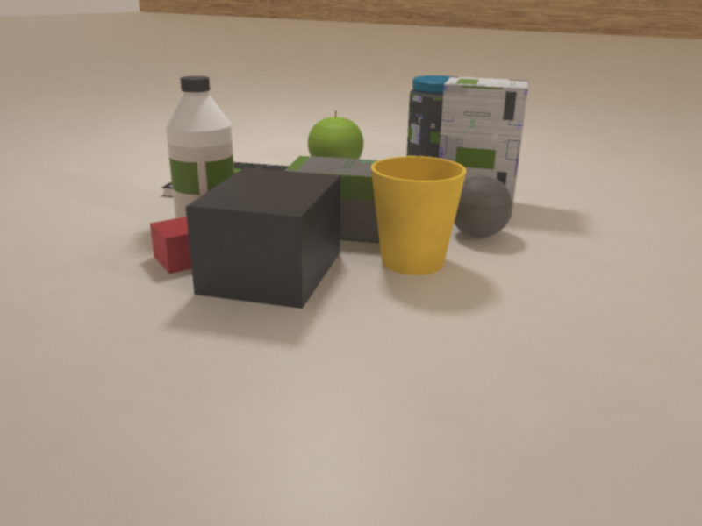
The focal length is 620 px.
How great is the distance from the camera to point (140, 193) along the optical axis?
2.687ft

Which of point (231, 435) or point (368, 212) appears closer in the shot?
point (231, 435)

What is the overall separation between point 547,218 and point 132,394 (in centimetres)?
52.6

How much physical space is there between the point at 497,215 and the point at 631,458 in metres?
0.328

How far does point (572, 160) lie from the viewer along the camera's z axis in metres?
1.003

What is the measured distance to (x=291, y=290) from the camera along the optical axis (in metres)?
0.528

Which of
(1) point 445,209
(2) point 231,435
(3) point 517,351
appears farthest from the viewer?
(1) point 445,209

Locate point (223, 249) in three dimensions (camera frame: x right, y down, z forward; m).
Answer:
(-0.108, -0.012, 0.528)

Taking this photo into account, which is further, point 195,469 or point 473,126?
point 473,126

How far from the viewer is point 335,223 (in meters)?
0.613

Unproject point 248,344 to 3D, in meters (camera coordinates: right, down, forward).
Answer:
(-0.079, 0.063, 0.481)

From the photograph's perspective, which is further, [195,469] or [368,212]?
[368,212]

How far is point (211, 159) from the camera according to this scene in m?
0.660

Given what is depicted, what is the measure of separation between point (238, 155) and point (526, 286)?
0.581 meters

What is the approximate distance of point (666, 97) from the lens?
159.9 cm

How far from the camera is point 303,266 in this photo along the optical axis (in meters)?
0.521

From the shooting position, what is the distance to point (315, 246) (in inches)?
21.68

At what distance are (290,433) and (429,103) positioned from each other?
594 millimetres

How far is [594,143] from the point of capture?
111.9 centimetres

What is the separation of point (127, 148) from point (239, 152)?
0.622 ft

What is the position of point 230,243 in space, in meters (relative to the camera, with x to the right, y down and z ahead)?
(-0.102, -0.017, 0.524)

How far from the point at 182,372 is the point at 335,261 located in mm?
224

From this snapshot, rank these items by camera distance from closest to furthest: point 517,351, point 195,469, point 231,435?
1. point 195,469
2. point 231,435
3. point 517,351
